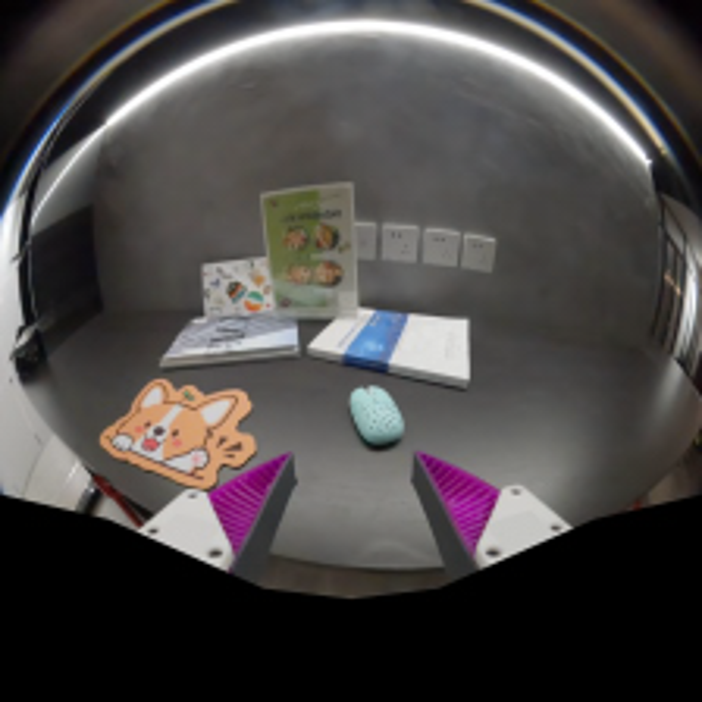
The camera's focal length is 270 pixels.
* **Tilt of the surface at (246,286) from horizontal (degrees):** 74°
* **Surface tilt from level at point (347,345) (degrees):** 3°
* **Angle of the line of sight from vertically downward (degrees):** 60°
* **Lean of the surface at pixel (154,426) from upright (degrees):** 88°
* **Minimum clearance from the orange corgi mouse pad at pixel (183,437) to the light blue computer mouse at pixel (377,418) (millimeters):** 132 mm
